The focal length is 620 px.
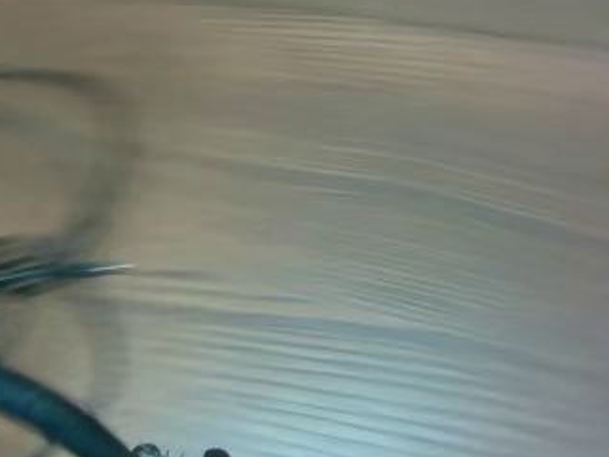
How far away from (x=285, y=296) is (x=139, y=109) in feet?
0.65

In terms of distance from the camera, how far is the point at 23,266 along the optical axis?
0.41m

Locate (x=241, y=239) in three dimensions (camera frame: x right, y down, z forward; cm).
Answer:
(-4.4, 0.8, 42.5)

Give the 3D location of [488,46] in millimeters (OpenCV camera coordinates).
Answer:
(139, -141, 514)

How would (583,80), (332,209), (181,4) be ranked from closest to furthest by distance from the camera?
(332,209)
(583,80)
(181,4)

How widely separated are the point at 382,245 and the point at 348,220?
0.094 ft

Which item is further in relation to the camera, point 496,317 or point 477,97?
point 477,97

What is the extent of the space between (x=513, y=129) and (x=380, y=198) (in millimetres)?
112

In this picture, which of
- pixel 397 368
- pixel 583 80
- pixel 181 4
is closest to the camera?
pixel 397 368

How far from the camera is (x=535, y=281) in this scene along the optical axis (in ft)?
1.36

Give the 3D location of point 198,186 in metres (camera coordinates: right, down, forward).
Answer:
(-0.078, -0.031, 0.446)

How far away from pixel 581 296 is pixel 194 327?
24.1 centimetres

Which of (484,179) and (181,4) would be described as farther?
(181,4)

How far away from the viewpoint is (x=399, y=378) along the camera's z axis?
15.02 inches

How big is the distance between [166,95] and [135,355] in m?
0.22

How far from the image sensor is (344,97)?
48.8cm

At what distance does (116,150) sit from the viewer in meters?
0.46

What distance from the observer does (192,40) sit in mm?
518

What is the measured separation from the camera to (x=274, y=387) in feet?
1.23

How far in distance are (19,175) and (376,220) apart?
26.9cm

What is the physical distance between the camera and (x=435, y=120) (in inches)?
18.83

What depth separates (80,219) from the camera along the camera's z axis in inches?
16.93

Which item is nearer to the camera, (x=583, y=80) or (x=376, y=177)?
(x=376, y=177)
